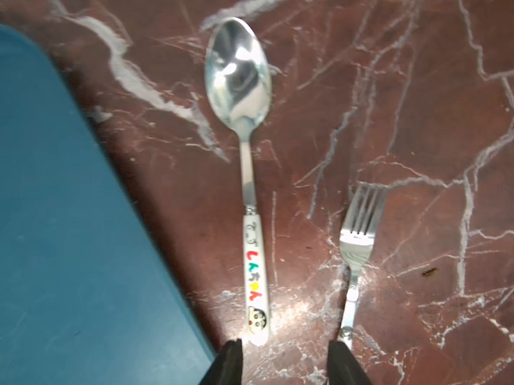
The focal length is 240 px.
Input: What horizontal-and-vertical displacement aligns the gripper with the matching fork at x=363, y=216? Use a full sentence.
Output: For the TCP to aim directly at the matching fork at x=363, y=216, the required in-plane correction is 0.052 m to the right and 0.013 m up.
Input: how far are the fingertips from the blue tray at x=75, y=345? Reply in plain English.
Output: Straight-line range from the fingertips to the blue tray at x=75, y=345: 0.153 m.
Input: What is the remaining forward travel for the fingers to reach the matching fork at x=363, y=216? Use a full sentence.
Output: Along the gripper's pointing direction, the matching fork at x=363, y=216 lies ahead of the fingertips by 0.086 m.
